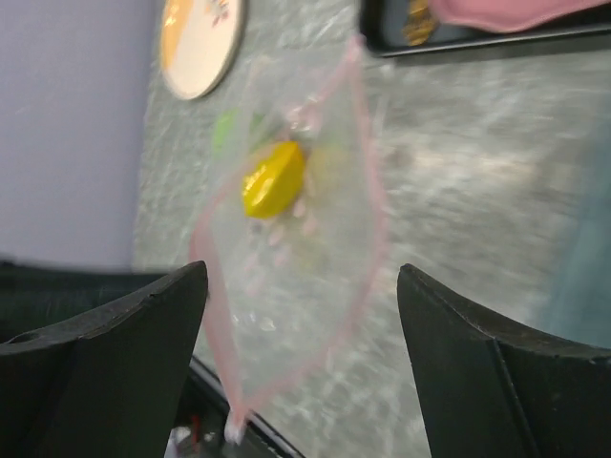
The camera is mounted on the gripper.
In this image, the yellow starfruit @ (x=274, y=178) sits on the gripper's left.
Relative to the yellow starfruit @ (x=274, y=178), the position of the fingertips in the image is lower.
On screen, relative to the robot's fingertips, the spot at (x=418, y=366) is lower.
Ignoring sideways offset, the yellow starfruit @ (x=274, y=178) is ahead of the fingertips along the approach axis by 0.197 m.
